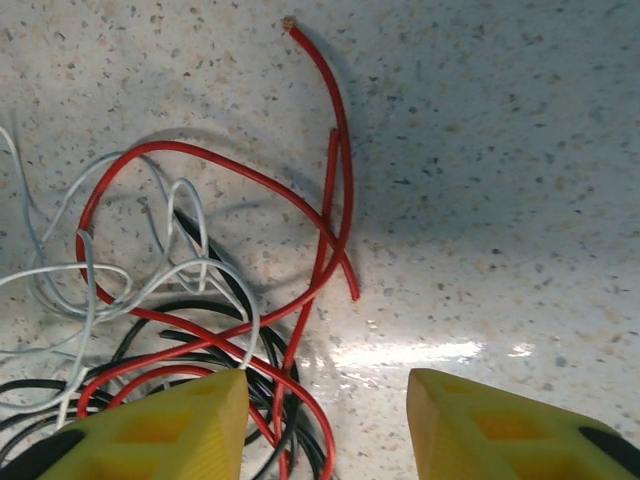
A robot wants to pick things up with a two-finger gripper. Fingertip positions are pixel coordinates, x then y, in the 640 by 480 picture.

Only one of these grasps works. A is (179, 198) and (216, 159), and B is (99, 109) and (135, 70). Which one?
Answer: A

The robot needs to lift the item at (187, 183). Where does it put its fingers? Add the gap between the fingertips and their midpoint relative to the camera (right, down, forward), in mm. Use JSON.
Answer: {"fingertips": [[181, 216], [239, 174]], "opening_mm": 27, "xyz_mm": [-39, -17, 137]}

